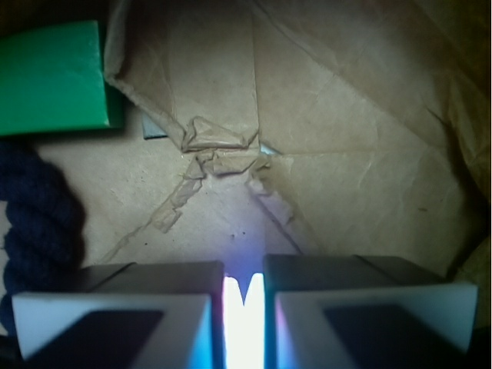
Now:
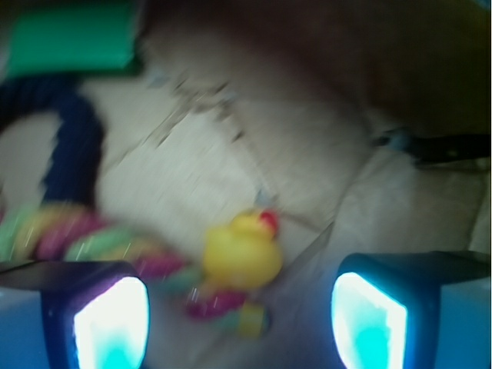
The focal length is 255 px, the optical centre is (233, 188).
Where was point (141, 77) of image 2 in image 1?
[125, 134]
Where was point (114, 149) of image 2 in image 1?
[96, 246]
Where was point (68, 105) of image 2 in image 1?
[18, 192]
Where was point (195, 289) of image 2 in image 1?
out of view
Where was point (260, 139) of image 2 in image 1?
[316, 214]
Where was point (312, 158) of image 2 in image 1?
[393, 237]
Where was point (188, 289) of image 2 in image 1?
out of view
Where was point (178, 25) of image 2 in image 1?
[176, 51]
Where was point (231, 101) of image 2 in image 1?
[266, 159]
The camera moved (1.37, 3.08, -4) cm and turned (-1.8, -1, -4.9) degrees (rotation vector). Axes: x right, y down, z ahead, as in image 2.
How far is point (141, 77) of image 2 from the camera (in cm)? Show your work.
Same point in image 1: (125, 134)
Lens distortion: small
Corrected for the turn = (125, 134) rotated by (1.8, 1, 4.9) degrees = (135, 117)
Disparity in y = 117 − 77 = 40 px
Pixels from centre = 117 − 188 = -71 px
Depth = (focal length × move down − pixels from centre × move ahead) / disparity = (255 × 3.08 − (-71) × (-4)) / 40 = (785.4 − 284) / 40 = 501.4 / 40 = 12.5 cm
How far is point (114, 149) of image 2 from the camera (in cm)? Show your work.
Same point in image 1: (96, 246)
Lens distortion: small
Corrected for the turn = (96, 246) rotated by (1.8, 1, 4.9) degrees = (98, 226)
Disparity in y = 226 − 149 = 77 px
Pixels from centre = 226 − 188 = 38 px
Depth = (focal length × move down − pixels from centre × move ahead) / disparity = (255 × 3.08 − 38 × (-4)) / 77 = (785.4 − (-152)) / 77 = 937.4 / 77 = 12.2 cm
